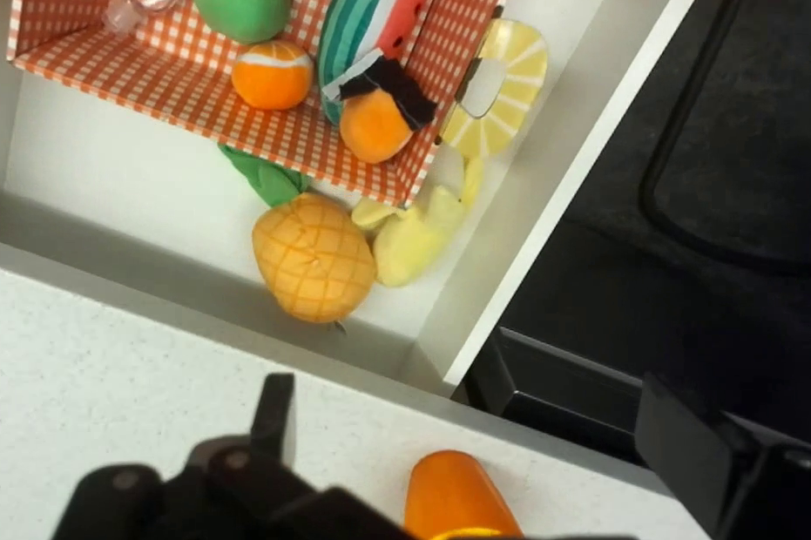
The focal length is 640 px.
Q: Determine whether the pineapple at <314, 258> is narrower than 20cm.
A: Yep.
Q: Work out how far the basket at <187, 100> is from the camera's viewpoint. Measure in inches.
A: 16.0
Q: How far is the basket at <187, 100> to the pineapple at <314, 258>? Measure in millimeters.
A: 134
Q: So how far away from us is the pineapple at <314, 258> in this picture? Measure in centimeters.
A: 45.5
